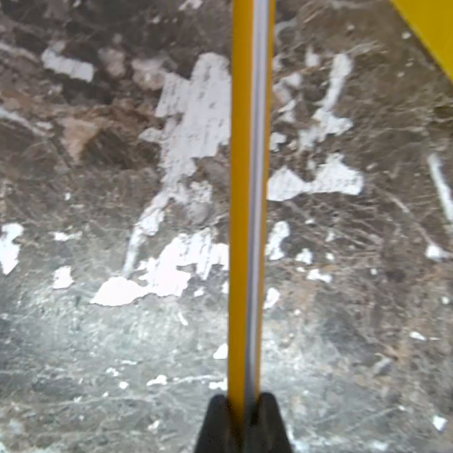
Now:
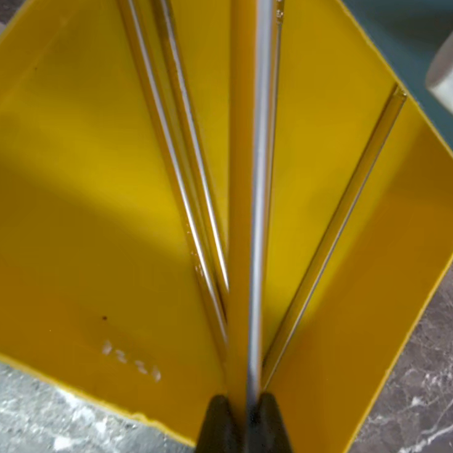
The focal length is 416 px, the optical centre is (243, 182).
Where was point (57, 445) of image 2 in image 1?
[430, 253]
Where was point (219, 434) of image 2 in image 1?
on the gripper
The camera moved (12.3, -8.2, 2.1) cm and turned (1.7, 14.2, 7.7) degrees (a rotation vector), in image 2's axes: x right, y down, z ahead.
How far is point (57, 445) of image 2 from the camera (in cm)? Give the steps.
Match in image 1: (430, 253)
Lens distortion: small, but non-square pixels can throw off triangulation
Estimated depth ≈ 18.4 cm
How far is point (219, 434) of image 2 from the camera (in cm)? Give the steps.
Match in image 1: it moves with the camera, so can't triangulate
Estimated depth ≈ 7.5 cm
